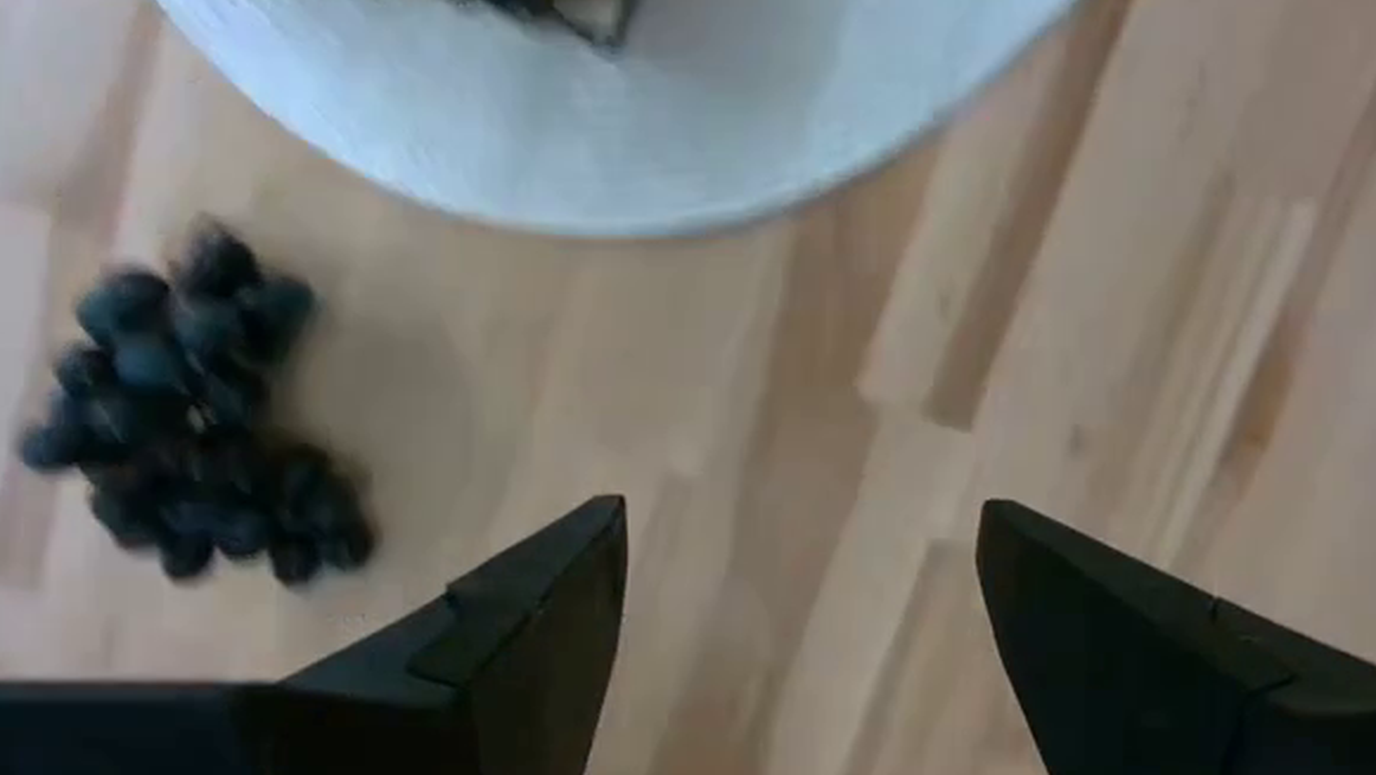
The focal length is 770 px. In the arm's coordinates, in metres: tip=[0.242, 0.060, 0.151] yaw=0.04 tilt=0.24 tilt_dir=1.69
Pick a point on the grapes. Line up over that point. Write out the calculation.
Grapes: at (195, 408)
Spot straight below the gripper: (788, 404)
Offset right in the image ≈ -0.180 m
Offset up in the image ≈ 0.003 m
Image right, in the arm's axes = (cos(yaw), sin(yaw)) = (cos(0.04), sin(0.04)) = (0.999, 0.040)
Image up, in the arm's axes = (-sin(yaw), cos(yaw)) = (-0.040, 0.999)
Move = offset right × image right + offset up × image up = -0.180 × (0.999, 0.040) + 0.003 × (-0.040, 0.999) = (-0.180, -0.004) m
New position = tip + move = (0.242, 0.060) + (-0.180, -0.004) = (0.062, 0.056) m
Distance to move = √((-0.180)² + (-0.004)²) = 0.180 m
Lined up to begin with (within 0.02 m)? 0.180 ≥ 0.02, so no
